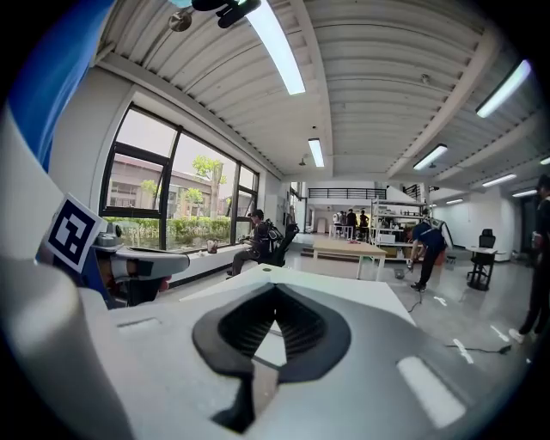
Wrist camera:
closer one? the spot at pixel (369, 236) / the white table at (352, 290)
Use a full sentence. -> From the camera's viewpoint, the closer of the spot at pixel (369, 236) and the white table at (352, 290) is the white table at (352, 290).
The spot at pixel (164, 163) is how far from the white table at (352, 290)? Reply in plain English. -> Straight-line distance, the white table at (352, 290) to the spot at pixel (164, 163): 2.67 m.
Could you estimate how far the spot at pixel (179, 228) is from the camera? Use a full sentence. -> The range from the camera to the spot at pixel (179, 228) is 1.98 m.
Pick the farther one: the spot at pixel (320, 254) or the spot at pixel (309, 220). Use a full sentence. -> When the spot at pixel (320, 254) and the spot at pixel (309, 220) are compared by camera distance, the farther is the spot at pixel (309, 220).
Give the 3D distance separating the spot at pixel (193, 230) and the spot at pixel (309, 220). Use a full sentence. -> Between the spot at pixel (193, 230) and the spot at pixel (309, 220), the distance is 4.53 m.
